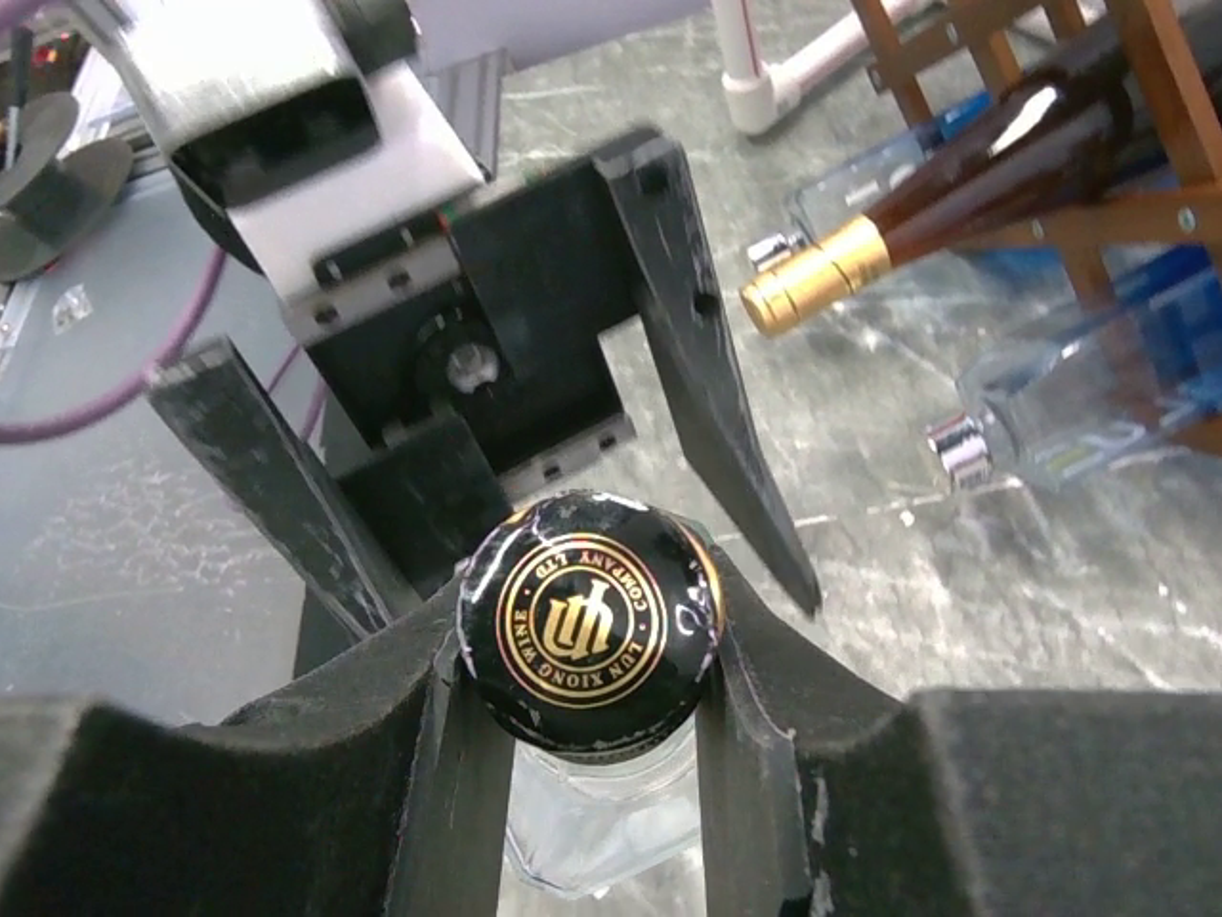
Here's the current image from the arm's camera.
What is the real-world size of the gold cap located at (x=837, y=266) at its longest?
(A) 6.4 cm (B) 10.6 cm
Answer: (A) 6.4 cm
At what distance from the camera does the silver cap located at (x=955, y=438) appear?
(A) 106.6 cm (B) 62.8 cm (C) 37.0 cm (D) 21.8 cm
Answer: (C) 37.0 cm
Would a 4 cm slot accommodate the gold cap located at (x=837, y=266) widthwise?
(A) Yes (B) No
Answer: (A) Yes
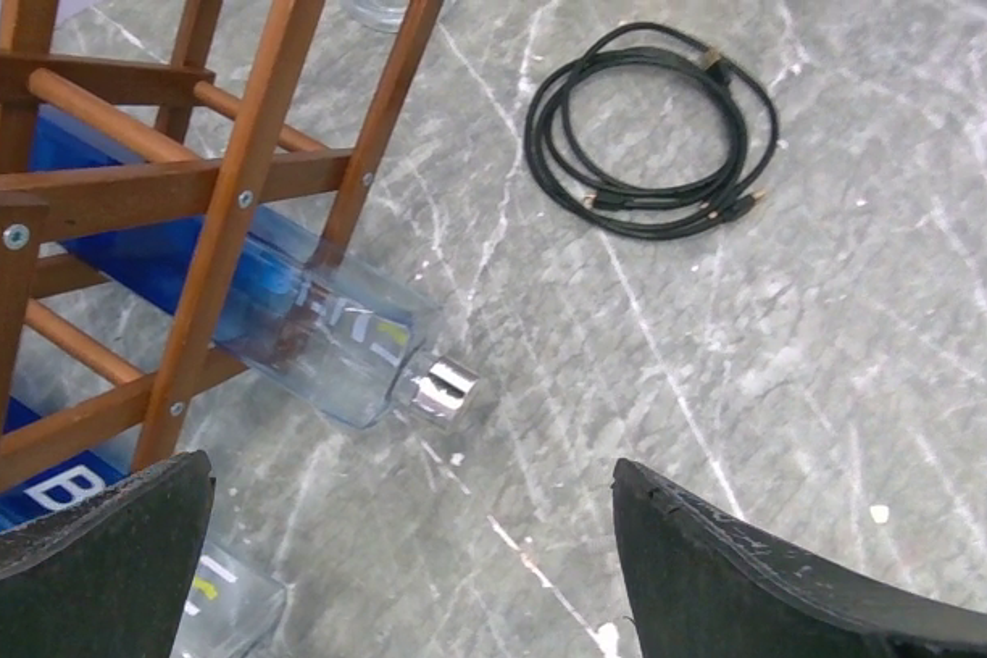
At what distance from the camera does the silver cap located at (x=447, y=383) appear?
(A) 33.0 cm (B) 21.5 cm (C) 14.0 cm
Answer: (A) 33.0 cm
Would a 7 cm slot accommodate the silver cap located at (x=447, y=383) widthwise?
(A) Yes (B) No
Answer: (A) Yes
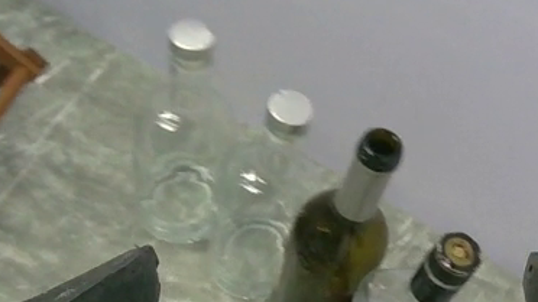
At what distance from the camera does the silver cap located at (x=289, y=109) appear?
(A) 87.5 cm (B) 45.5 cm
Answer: (B) 45.5 cm
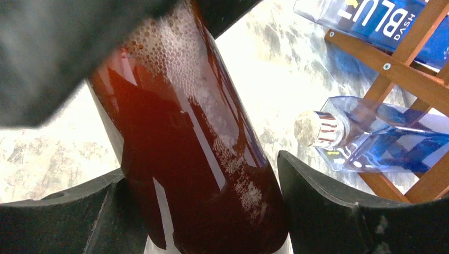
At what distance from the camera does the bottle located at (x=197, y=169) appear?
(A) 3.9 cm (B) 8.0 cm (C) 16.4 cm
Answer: (B) 8.0 cm
